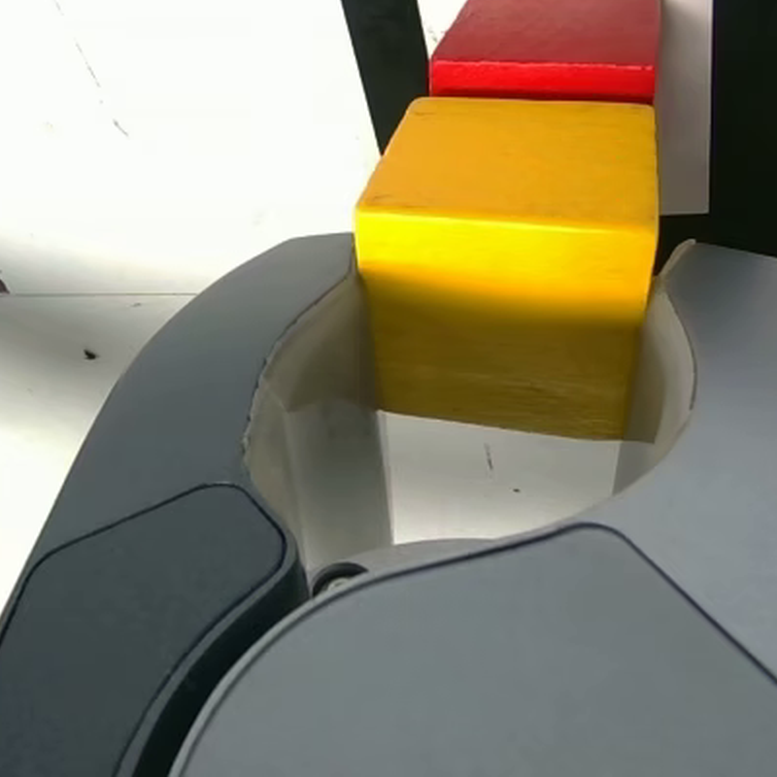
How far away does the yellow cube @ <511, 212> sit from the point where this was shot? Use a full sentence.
The yellow cube @ <511, 212> appears at a camera distance of 98 mm.

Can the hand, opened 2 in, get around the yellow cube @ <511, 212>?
Yes

